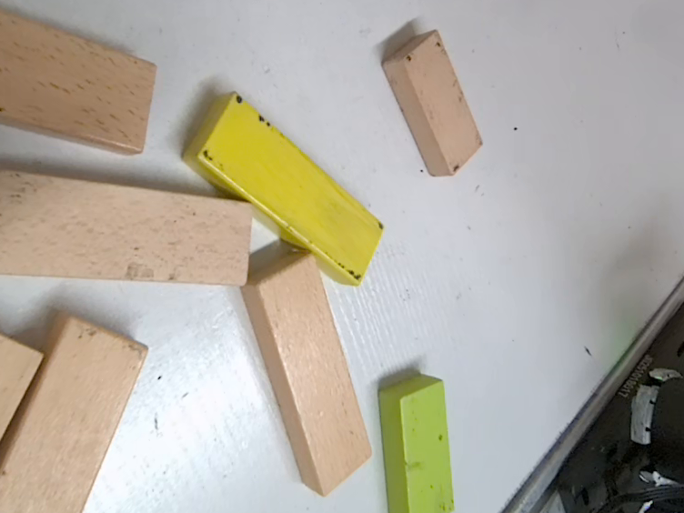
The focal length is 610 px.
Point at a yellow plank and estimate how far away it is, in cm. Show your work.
Location: (245, 155)
Endpoints: (266, 219), (312, 162)
Span in the image = sqrt((312 - 266)**2 + (219 - 162)**2) = 73 px
True span ~ 2.8 cm
Depth = focal length * true span / span in the image = 610 * 2.8 / 73 = 23.4 cm
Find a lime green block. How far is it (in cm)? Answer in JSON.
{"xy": [414, 401], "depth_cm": 27.2}
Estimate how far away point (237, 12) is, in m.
0.237
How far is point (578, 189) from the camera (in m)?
0.372
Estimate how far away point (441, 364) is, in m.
0.303
